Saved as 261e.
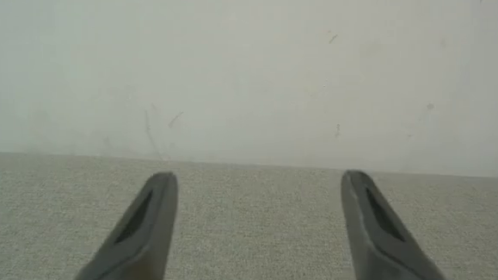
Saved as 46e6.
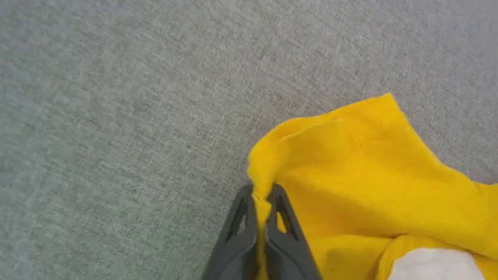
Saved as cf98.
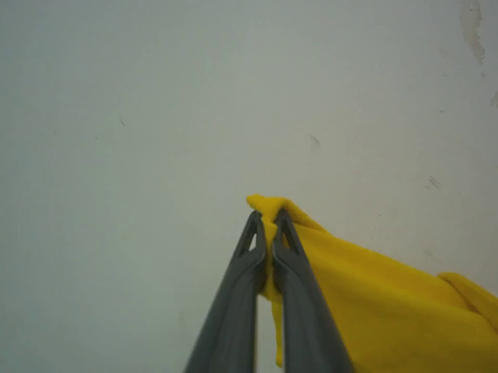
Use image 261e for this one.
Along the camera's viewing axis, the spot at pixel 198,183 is 41.4 cm out.
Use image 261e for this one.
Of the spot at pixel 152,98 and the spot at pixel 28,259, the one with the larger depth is the spot at pixel 152,98.
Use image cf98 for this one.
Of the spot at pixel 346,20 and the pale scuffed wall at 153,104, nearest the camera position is the spot at pixel 346,20.
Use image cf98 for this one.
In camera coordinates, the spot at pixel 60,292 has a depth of 31.7 cm.
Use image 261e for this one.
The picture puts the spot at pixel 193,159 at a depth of 61.6 cm.
